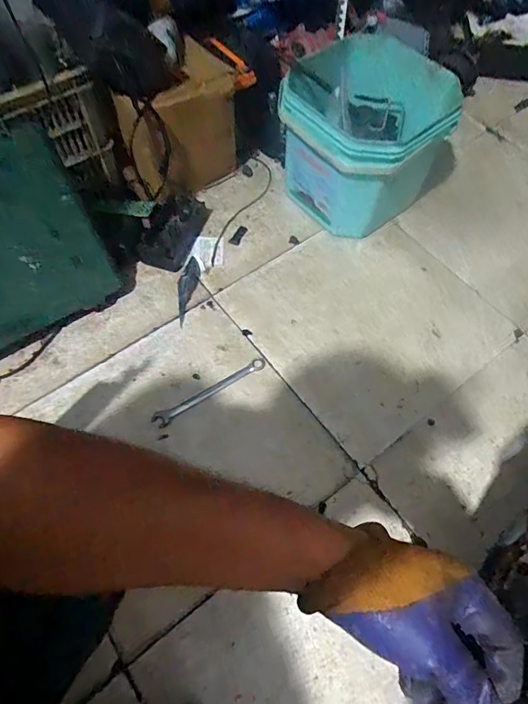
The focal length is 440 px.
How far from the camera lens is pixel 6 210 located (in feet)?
2.17

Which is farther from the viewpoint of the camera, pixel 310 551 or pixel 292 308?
pixel 292 308

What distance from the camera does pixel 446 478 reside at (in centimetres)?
66.3

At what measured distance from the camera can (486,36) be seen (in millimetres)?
1129

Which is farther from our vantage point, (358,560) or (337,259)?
(337,259)

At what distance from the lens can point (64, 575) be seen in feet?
0.86

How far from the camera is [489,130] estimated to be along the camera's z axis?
1040mm

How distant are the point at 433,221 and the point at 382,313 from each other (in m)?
0.25

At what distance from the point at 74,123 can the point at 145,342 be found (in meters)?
0.42

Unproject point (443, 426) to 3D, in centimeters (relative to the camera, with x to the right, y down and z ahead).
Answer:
(28.4, 11.9, 69.7)

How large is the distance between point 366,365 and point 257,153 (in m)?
0.56

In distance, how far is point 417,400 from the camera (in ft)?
2.36

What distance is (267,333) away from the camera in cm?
77.8

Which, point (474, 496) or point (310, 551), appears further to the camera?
point (474, 496)

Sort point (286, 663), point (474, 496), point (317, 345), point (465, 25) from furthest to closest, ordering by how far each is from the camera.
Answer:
point (465, 25)
point (317, 345)
point (474, 496)
point (286, 663)

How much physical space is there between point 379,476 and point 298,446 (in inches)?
5.22

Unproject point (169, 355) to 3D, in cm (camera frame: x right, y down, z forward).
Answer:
(-16.2, 0.6, 75.2)

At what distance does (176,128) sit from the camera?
771 mm

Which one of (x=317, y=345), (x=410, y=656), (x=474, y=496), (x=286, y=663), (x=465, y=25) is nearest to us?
(x=410, y=656)

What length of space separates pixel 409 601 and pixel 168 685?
0.45 meters

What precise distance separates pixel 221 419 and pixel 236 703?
36.3cm

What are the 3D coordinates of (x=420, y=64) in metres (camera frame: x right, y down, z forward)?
(0.276, -0.506, 0.776)

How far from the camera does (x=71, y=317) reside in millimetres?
750
